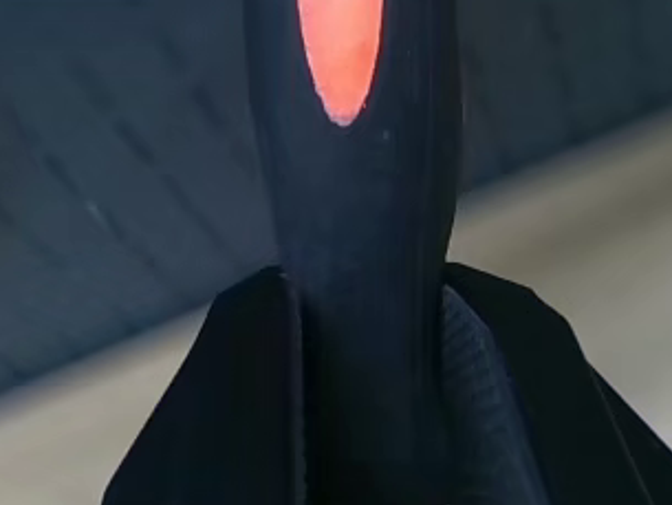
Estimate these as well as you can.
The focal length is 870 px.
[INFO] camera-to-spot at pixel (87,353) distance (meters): 0.34
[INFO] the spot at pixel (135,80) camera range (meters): 0.24
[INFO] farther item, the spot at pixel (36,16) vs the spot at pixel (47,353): spot at pixel (47,353)
